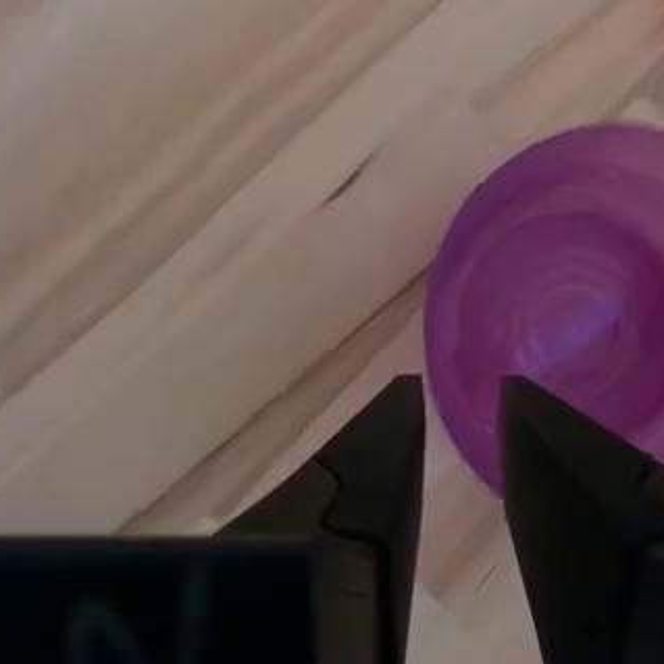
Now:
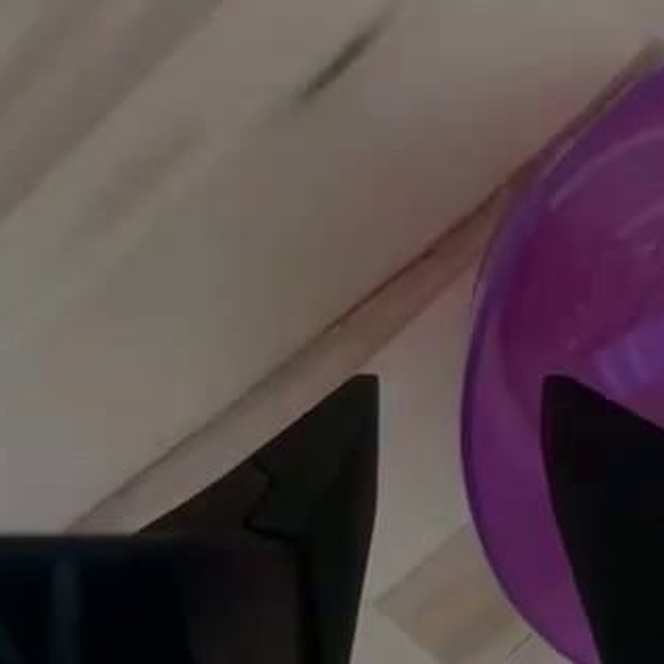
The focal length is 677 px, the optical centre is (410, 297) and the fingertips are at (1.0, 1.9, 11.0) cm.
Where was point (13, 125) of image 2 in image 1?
[164, 222]
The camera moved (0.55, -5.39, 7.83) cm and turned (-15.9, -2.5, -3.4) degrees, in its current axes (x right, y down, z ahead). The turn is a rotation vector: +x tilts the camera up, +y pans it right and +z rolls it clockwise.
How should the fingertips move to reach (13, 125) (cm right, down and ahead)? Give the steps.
Match in image 1: (164, 222)
Lens distortion: small
Corrected for the turn = (164, 222) rotated by (15.9, 2.5, 3.4) degrees = (191, 8)
Disparity in x = 191 - 13 = 178 px
Pixels from centre = 191 - 410 = -219 px
Depth = (focal length × move right - pixels from centre × move ahead) / disparity = (677 × 0.55 - (-219) × 7.83) / 178 = (372.35 - (-1714.77)) / 178 = 2087.12 / 178 = 11.7 cm
Right of the camera = (x - centre x) × depth / focal length = (13 - 410) × 11.7 / 677 = -6.9 cm
Down from the camera = (y - centre y) × depth / focal length = (125 - 297) × 11.7 / 677 = -3.0 cm
Offset = (right, down, depth) - fingertips = (-6.9, -3.0, 11.7) - (1.0, 1.9, 11.0) = (-7.9, -4.9, 0.7) cm
Between the fingers? no
